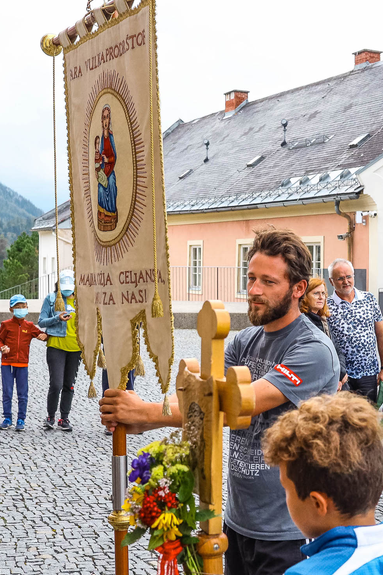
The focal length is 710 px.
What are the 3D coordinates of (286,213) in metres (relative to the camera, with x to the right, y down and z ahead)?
(3.16, -2.49, 23.89)

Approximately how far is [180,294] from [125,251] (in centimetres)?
2461

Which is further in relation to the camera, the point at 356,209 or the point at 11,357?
the point at 356,209

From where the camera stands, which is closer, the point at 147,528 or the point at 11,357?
the point at 147,528

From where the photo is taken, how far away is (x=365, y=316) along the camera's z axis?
20.5 ft

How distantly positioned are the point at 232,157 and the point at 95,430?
2362 cm

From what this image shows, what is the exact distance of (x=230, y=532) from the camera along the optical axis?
243cm

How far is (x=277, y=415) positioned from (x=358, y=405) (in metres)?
0.81

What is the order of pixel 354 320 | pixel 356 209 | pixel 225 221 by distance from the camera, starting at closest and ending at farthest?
pixel 354 320 < pixel 356 209 < pixel 225 221

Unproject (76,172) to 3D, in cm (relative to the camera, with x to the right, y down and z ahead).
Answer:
(-51, -51, 316)

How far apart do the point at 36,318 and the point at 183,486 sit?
16.3 m

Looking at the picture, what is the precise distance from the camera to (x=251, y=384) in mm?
1965

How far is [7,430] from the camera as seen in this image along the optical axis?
7.81 m

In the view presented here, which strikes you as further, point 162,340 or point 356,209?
point 356,209

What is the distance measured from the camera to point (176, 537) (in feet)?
6.09

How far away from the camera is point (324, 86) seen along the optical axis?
96.3 ft

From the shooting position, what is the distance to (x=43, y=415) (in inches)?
341

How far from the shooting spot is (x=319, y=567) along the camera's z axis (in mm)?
1336

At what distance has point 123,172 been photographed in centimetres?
272

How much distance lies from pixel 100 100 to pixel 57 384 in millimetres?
5337

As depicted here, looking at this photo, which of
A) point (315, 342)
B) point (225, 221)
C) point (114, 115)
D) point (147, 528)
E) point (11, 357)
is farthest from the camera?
point (225, 221)

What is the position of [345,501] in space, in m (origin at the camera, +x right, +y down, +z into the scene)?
(0.31, 0.43, 1.42)

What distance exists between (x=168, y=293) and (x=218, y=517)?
885 millimetres
